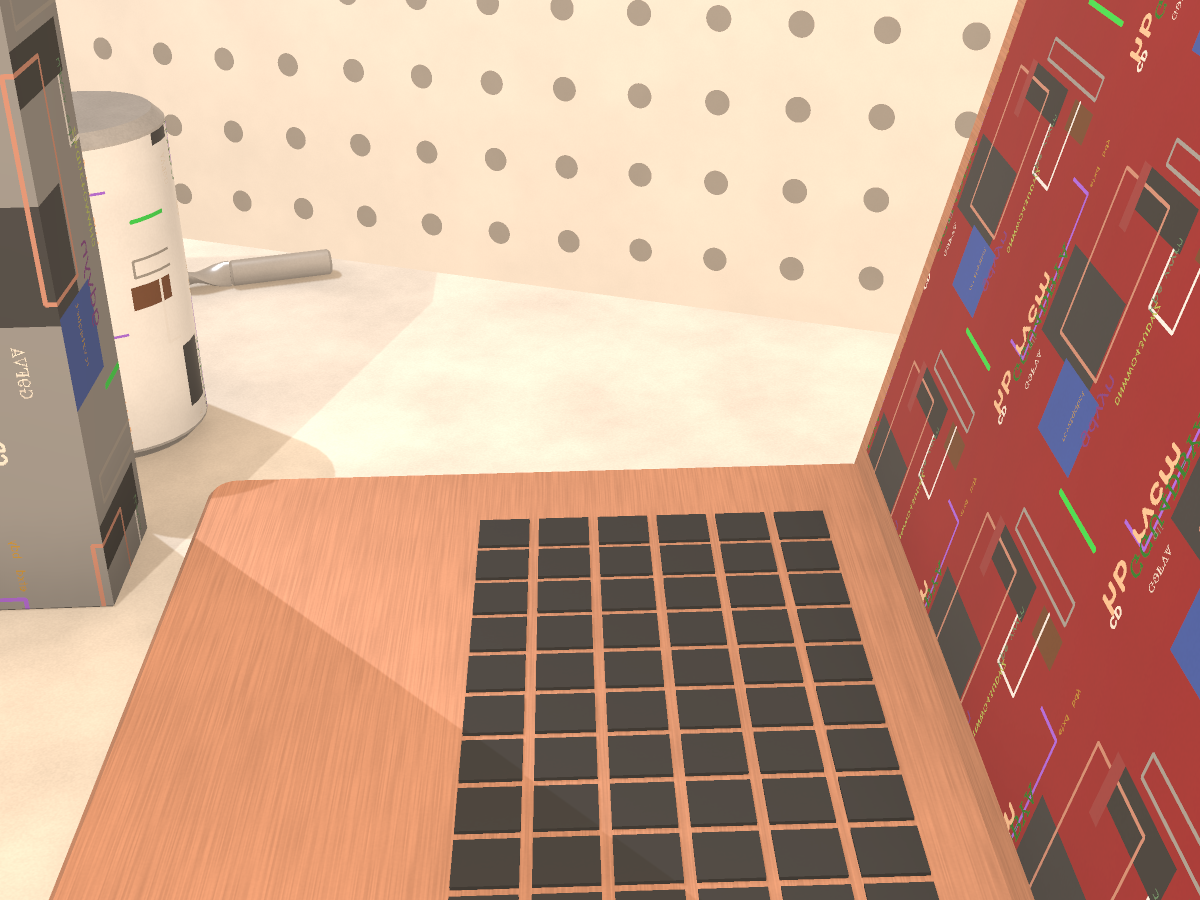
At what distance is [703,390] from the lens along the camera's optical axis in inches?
24.67

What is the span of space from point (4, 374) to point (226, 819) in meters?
0.154

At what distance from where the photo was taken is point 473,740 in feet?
1.353

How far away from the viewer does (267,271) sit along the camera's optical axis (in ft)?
2.402

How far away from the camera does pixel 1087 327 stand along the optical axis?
0.379m

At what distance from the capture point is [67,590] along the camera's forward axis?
1.613 feet

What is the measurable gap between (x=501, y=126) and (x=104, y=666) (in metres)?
0.608

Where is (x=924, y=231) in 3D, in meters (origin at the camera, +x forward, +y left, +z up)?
(0.931, -0.190, 0.128)

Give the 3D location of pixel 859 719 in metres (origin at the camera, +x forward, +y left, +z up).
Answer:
(0.417, -0.068, -0.071)

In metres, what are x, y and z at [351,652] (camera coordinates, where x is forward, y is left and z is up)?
(0.450, 0.070, -0.057)

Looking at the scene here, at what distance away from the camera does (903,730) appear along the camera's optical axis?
0.414 m

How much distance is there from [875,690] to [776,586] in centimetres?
5.7

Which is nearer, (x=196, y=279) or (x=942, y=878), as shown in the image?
(x=942, y=878)

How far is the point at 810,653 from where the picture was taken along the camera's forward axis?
44.4cm

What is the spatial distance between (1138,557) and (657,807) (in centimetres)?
13.1

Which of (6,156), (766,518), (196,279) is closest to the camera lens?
(6,156)

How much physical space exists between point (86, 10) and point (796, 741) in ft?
2.864

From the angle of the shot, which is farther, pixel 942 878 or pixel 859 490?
pixel 859 490

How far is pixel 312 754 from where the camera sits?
16.14 inches

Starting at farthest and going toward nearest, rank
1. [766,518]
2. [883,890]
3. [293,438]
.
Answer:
1. [293,438]
2. [766,518]
3. [883,890]

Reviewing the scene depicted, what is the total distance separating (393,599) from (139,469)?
0.151 meters

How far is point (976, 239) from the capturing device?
0.468m
